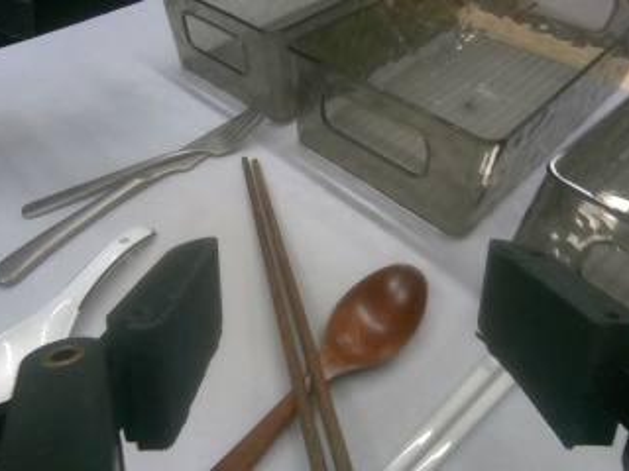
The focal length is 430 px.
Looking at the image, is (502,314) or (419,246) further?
(419,246)

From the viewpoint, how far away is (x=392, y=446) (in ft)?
0.632

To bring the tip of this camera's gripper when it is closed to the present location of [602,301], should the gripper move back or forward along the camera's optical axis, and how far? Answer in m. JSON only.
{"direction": "back", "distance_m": 0.042}

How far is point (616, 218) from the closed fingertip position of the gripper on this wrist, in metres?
0.133

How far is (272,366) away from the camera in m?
0.218

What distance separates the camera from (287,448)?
0.633 feet

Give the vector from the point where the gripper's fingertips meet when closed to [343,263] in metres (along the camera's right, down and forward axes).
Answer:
(0.009, 0.011, 0.146)

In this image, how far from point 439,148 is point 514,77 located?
209mm

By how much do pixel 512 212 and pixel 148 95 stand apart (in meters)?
0.317

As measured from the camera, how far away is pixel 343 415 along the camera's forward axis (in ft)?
0.662

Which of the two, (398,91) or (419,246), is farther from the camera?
(398,91)

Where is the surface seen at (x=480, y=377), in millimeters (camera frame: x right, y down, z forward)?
(82, 71, 211)

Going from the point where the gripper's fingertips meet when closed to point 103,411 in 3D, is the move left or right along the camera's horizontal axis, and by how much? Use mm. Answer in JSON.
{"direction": "left", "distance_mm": 35}

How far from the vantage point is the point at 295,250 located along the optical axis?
26.6cm

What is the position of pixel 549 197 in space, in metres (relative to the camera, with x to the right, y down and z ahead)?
(0.109, -0.018, 0.198)

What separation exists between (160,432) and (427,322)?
0.184 metres

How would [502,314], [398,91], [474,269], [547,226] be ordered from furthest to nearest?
1. [398,91]
2. [474,269]
3. [547,226]
4. [502,314]

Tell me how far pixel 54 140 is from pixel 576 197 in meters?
0.367

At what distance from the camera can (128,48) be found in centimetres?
43.8

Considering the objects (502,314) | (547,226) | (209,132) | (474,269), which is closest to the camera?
(502,314)

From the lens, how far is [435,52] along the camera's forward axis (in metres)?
0.410

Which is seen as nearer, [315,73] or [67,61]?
[315,73]

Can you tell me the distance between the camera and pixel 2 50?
1.448ft

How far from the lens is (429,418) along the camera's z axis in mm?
200

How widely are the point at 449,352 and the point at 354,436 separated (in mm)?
65

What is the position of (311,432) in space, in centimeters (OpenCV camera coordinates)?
(-0.1, 8.7, 18.8)

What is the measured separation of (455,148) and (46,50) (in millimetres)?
440
